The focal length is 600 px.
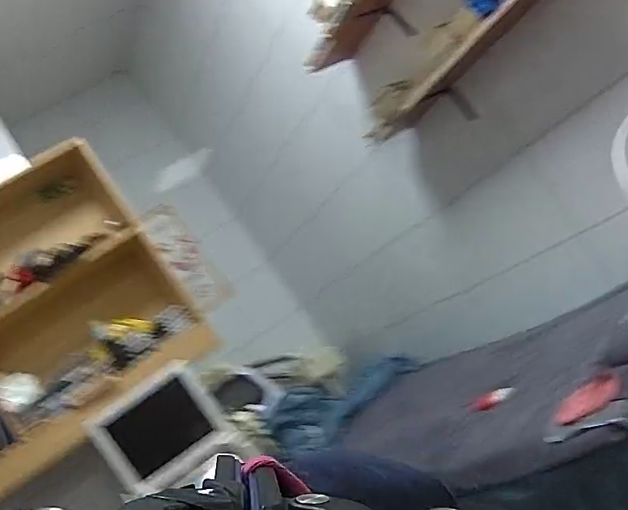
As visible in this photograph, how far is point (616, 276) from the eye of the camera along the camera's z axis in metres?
1.596

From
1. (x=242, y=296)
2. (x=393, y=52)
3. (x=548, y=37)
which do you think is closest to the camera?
(x=548, y=37)

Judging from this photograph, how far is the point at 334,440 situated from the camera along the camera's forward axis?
7.012 feet

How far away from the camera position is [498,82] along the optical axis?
161.9 cm

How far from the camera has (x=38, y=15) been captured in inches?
89.14

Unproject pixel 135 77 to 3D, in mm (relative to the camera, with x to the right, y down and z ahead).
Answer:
(-970, -1011, 3226)

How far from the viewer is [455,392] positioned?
184.6 centimetres

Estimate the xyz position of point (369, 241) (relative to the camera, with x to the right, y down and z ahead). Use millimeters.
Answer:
(221, -57, 2437)

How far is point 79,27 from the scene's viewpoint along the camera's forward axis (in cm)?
253.8

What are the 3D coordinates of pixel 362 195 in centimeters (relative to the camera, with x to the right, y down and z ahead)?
(18.6, -22.8, 234.7)

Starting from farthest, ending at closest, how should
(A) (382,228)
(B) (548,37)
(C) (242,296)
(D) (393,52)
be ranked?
(C) (242,296)
(A) (382,228)
(D) (393,52)
(B) (548,37)

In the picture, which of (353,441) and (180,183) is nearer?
(353,441)

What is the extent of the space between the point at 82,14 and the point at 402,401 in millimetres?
2146

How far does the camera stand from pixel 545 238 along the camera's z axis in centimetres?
174.7

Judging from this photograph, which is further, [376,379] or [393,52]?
[376,379]

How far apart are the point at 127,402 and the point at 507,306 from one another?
1.260 metres

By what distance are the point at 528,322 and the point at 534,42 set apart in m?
0.922

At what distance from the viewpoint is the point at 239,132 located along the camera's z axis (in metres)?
2.767

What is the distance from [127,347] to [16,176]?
0.657 meters

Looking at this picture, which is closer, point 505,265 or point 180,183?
point 505,265

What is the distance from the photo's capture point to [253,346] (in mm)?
2901

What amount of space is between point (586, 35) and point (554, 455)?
3.226ft

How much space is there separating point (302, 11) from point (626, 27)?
45.80 inches
